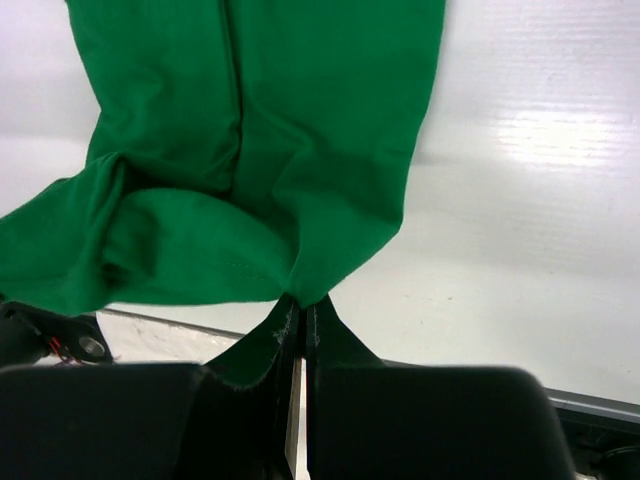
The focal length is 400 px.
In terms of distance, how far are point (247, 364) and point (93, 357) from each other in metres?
0.429

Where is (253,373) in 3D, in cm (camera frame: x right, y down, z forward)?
(-1.3, 2.4, 7.2)

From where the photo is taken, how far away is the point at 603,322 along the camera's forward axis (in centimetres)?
26.0

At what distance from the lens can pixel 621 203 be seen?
0.216m

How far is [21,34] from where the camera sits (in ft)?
0.813

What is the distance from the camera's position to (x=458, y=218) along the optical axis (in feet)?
0.799

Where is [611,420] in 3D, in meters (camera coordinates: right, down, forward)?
(0.234, 0.144, 0.317)

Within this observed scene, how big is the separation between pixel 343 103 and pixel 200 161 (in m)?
0.096

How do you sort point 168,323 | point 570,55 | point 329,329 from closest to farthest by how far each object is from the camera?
point 329,329, point 570,55, point 168,323

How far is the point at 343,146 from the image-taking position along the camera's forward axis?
231mm

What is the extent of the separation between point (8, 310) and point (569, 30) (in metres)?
0.530

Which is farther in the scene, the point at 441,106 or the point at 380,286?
the point at 380,286

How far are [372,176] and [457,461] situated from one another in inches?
8.31

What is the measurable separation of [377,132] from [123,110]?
162 mm

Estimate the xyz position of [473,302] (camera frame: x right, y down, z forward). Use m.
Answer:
(0.106, 0.042, 0.276)

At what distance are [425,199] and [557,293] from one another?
4.30 inches

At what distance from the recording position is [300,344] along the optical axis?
0.311 feet

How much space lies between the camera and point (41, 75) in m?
0.260

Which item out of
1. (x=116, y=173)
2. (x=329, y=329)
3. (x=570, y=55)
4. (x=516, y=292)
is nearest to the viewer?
(x=329, y=329)

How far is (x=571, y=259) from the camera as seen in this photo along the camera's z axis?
24.1cm

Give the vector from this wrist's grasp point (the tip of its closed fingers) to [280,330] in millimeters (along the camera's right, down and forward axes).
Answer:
(-5, 3, -50)

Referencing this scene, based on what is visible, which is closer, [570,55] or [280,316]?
[280,316]

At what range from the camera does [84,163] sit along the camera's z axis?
0.957ft

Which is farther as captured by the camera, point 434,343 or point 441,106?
point 434,343

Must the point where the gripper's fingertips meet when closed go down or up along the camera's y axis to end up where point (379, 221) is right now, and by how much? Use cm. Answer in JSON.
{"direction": "up", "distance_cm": 3.2}

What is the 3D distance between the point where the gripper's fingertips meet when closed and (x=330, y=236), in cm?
7.5

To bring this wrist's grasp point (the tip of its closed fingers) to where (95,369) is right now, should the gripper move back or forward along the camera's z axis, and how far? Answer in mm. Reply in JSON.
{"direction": "back", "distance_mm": 115}
